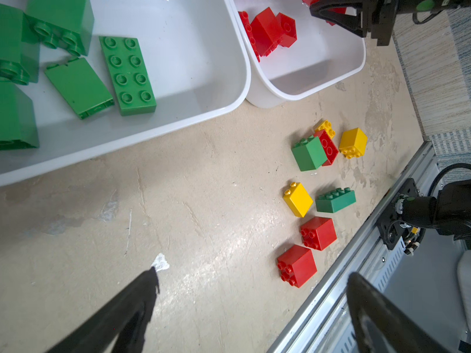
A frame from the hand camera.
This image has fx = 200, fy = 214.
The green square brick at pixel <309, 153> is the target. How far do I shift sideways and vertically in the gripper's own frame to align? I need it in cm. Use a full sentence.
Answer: The sideways and vertical offset from the gripper's axis to the green square brick at pixel <309, 153> is 8.8 cm to the right and 2.3 cm down.
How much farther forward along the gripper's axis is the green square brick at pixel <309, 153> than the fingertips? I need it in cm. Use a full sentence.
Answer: The axial distance from the jaws to the green square brick at pixel <309, 153> is 21.2 cm.
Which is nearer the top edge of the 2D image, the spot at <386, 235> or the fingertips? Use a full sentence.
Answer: The spot at <386, 235> is closer to the top edge than the fingertips.
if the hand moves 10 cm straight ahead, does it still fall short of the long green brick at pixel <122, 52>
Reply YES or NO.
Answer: YES
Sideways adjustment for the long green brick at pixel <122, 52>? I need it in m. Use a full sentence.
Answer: I need to move sideways to line up with the long green brick at pixel <122, 52>, and the move is 0.120 m to the left.
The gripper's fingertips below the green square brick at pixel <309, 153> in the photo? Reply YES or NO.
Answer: YES.
